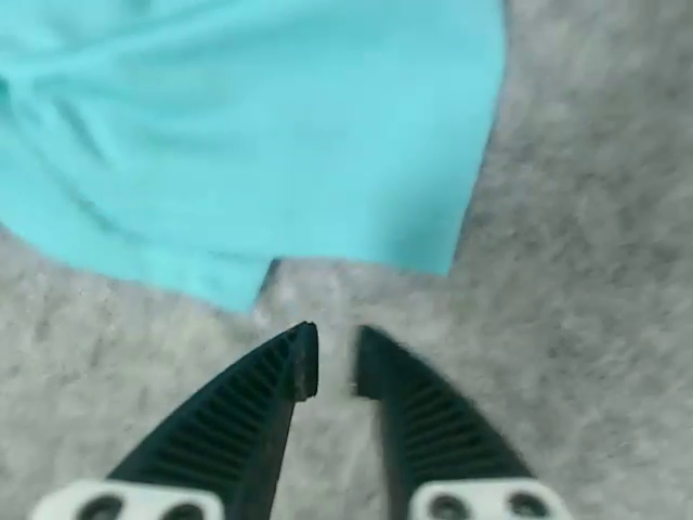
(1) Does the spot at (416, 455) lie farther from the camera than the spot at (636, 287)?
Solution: No
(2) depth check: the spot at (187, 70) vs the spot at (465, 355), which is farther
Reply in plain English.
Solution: The spot at (465, 355).
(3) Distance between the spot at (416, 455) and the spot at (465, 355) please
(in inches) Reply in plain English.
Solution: roughly 3.7 in
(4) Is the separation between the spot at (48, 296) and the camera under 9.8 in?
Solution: Yes
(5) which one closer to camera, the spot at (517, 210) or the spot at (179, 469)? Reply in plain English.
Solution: Closer: the spot at (179, 469)
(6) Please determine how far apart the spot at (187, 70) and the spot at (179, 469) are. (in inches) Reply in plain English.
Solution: About 4.3 in, straight-line.
